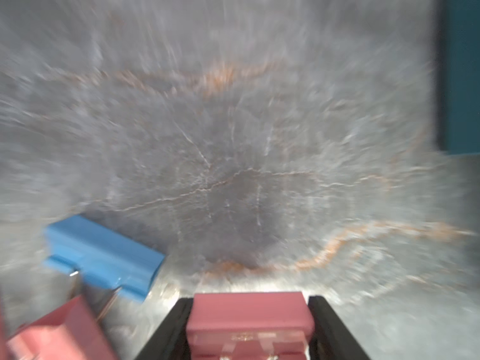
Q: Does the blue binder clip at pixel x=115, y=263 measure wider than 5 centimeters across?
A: No.
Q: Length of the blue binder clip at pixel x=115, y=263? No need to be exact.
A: About 5 centimeters.
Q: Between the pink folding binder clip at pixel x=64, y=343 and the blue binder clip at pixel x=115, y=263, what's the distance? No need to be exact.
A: About 4 centimeters.
